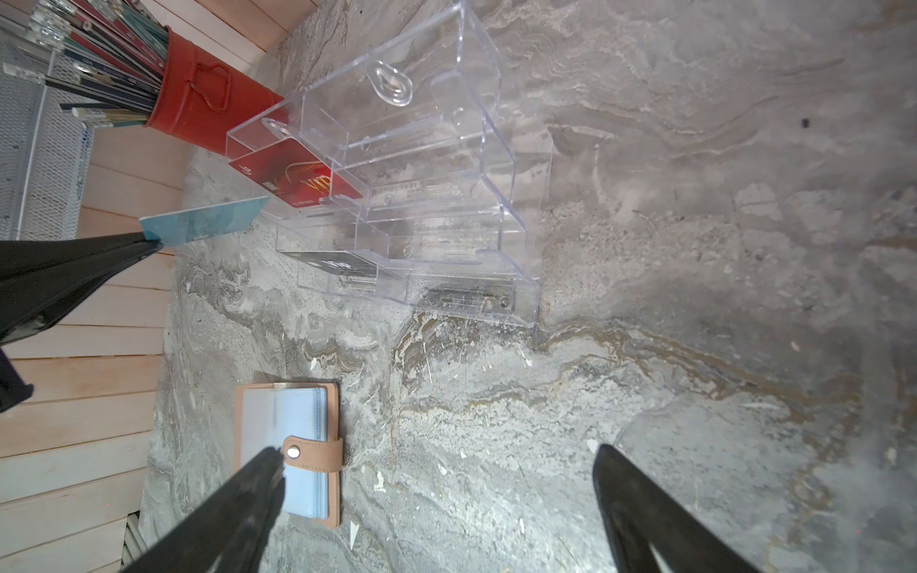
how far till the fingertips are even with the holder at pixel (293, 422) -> 146mm
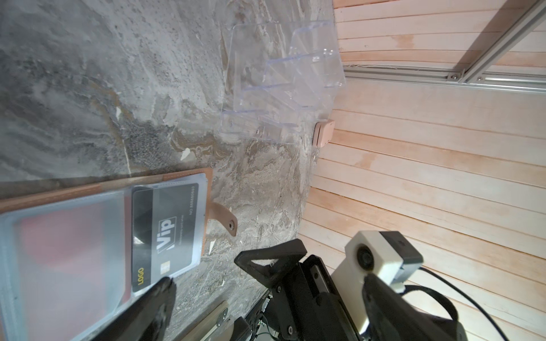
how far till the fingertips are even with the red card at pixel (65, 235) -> 25mm
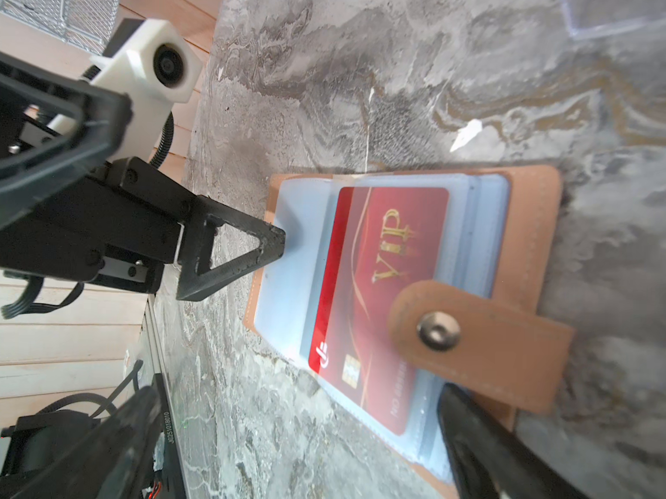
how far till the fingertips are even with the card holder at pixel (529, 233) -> 15mm
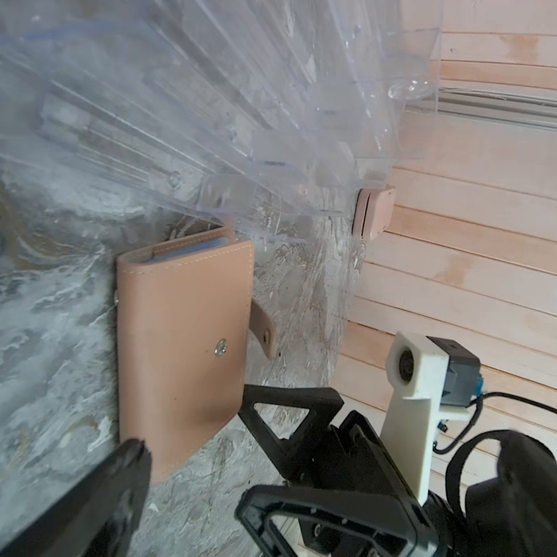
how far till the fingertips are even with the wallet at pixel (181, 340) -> 66mm
